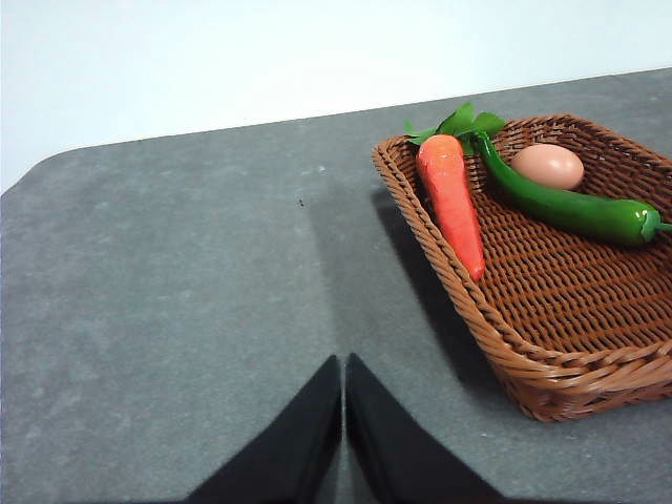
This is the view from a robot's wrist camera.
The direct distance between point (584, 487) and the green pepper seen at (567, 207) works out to 20.4 centimeters.
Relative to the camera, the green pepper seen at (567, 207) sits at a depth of 35.3 centimeters.
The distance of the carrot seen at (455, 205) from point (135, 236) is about 30.0 centimeters.
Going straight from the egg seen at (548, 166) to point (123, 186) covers 46.2 centimeters.
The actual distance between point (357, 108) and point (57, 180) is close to 42.6 centimeters.
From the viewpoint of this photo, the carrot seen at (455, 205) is 34.9 centimeters away.
